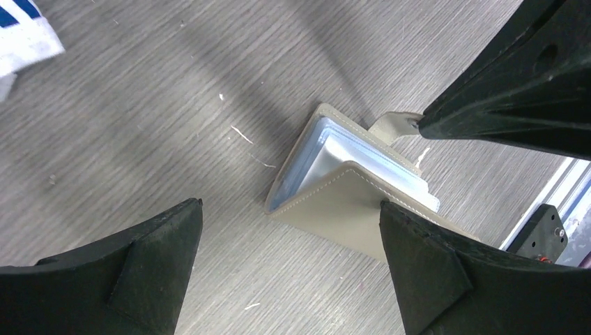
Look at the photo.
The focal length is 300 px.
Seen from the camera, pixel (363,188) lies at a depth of 142 millimeters.
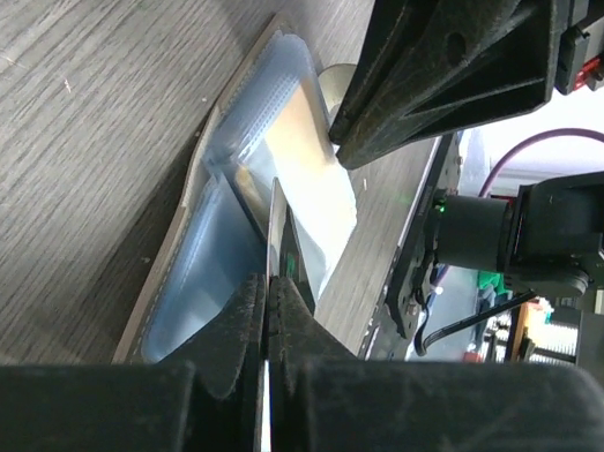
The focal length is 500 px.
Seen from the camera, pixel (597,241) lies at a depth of 349 millimeters.
